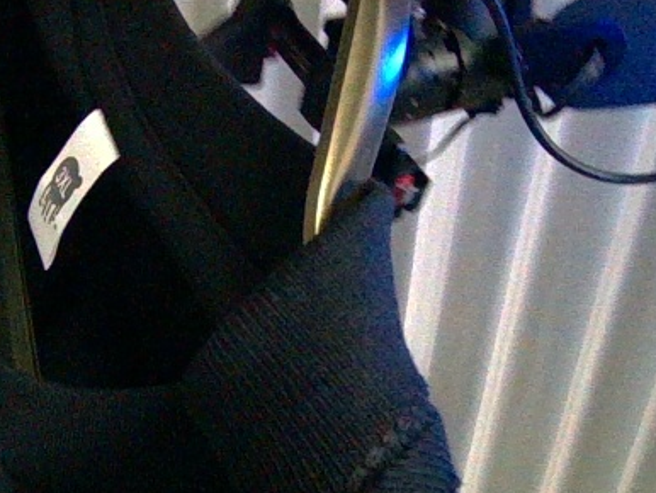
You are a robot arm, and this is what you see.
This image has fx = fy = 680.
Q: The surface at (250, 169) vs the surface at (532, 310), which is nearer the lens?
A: surface at (250, 169)
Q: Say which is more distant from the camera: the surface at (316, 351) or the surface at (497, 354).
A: surface at (497, 354)
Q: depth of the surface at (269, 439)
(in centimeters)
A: 6.4
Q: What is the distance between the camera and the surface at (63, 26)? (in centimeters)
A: 15.1
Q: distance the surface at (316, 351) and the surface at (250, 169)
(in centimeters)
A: 4.7
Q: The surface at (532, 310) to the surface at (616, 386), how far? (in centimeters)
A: 19.9
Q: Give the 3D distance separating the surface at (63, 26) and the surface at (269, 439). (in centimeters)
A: 12.3
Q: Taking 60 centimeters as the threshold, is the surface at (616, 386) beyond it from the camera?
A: yes
